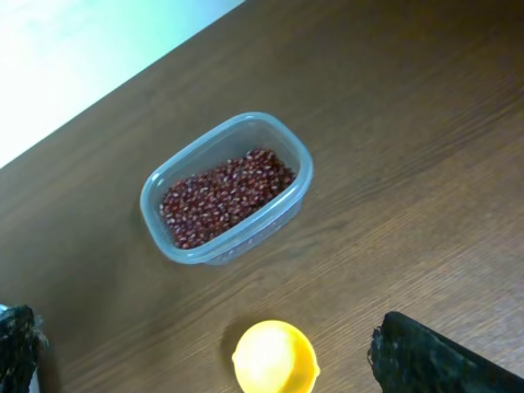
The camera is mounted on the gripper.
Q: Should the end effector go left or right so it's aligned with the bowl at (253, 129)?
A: Right
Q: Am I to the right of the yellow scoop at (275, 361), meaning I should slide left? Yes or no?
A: No
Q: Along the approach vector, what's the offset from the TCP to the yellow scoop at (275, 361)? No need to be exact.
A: 5 inches
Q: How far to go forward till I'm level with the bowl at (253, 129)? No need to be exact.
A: 11 inches
